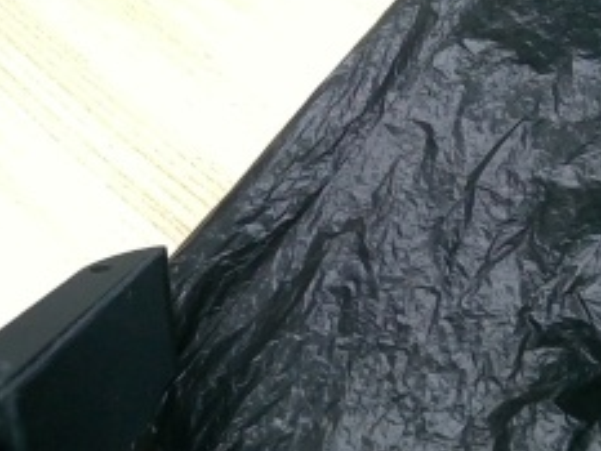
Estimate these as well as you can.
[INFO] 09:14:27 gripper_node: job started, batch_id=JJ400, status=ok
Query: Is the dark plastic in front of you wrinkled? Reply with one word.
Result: Yes
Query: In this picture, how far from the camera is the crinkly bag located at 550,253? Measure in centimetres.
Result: 10.0 cm
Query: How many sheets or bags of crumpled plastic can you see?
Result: You can see one piece of crumpled plastic.
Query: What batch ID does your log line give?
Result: Batch ID JJ400
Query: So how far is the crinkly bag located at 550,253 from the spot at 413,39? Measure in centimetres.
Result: 6.1 cm
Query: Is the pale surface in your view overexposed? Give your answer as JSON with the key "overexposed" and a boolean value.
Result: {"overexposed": true}
